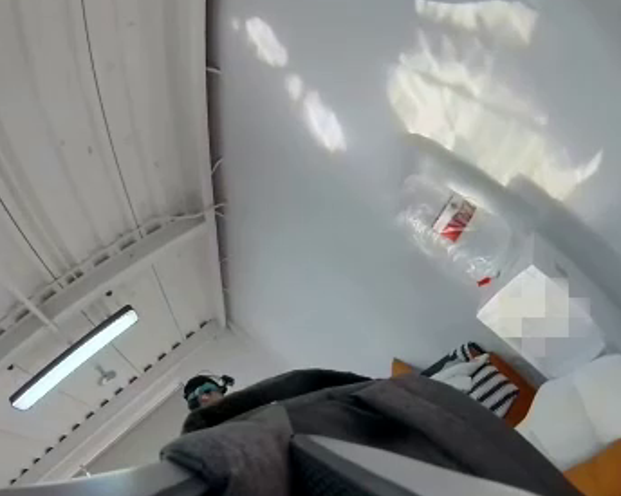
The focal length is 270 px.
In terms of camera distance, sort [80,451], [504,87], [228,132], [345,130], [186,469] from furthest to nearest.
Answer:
[80,451], [228,132], [345,130], [504,87], [186,469]

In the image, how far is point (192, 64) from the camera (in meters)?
1.396

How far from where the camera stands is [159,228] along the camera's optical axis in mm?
2072

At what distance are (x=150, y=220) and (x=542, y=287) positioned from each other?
93.35 inches

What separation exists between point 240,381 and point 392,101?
3.287 m

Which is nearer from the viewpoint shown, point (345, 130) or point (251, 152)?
point (345, 130)

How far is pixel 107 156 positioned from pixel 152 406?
2.994m

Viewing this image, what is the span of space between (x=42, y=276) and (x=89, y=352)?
646 mm

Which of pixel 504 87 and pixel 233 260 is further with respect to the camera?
pixel 233 260

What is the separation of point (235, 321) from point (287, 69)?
311.0cm

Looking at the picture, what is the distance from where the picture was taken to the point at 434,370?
1.520m

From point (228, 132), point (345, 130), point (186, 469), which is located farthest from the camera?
point (228, 132)

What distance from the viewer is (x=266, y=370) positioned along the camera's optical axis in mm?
3212

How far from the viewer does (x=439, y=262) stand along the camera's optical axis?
39.38 inches

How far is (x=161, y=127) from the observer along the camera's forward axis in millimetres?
1651

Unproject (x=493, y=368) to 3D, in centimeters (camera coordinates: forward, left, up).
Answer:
(113.0, -92.2, -55.6)

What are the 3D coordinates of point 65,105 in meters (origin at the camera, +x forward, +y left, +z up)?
(1.081, 1.241, 0.819)

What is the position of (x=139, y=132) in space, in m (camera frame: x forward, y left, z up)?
(1.545, 1.064, 0.782)

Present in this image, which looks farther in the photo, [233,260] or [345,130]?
[233,260]

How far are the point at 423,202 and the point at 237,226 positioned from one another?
5.628 feet

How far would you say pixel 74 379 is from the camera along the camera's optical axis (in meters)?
1.926

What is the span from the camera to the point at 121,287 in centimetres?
199.8

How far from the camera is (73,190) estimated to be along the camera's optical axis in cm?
133.4
